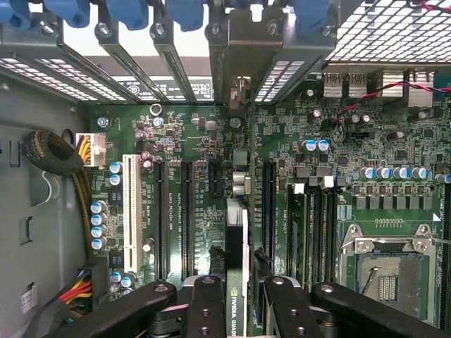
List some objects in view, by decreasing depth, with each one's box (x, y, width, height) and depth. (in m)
1. green computer motherboard: [91, 97, 360, 229], 0.214 m
2. black cable bundle: [23, 270, 68, 68], 0.157 m
3. black cable bundle: [23, 130, 71, 127], 0.149 m

